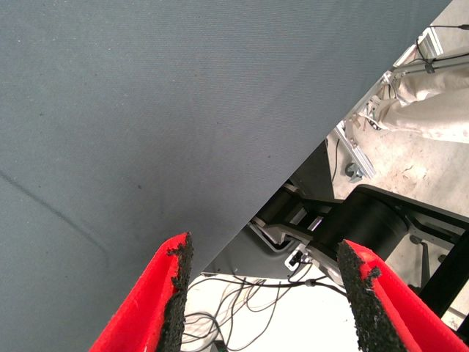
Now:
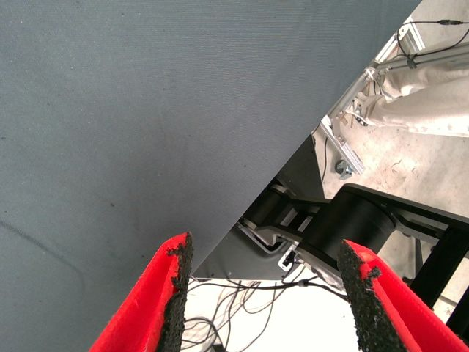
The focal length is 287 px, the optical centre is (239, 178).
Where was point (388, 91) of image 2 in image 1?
[403, 95]
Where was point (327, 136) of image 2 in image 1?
[339, 138]
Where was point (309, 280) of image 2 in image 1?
[317, 280]
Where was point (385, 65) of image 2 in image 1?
[402, 69]
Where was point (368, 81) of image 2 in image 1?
[384, 84]
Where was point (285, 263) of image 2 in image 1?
[291, 263]
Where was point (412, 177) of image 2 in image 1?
[423, 183]
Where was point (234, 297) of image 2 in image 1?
[238, 294]
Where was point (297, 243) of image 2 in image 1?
[307, 241]
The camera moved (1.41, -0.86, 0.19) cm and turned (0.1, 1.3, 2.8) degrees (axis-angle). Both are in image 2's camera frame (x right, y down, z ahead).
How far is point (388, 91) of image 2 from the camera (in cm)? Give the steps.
In image 1: (403, 95)
Lens distortion: small
Corrected for the turn = (403, 95) rotated by (-0.1, -1.3, -2.8) degrees = (390, 89)
Parallax in x = 390 - 388 = 2 px, too small to triangulate
Estimated depth ≈ 137.8 cm
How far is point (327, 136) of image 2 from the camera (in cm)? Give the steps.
In image 1: (339, 138)
Lens distortion: small
Corrected for the turn = (339, 138) rotated by (-0.1, -1.3, -2.8) degrees = (330, 134)
Parallax in x = 330 - 327 = 3 px, too small to triangulate
Estimated depth ≈ 141.8 cm
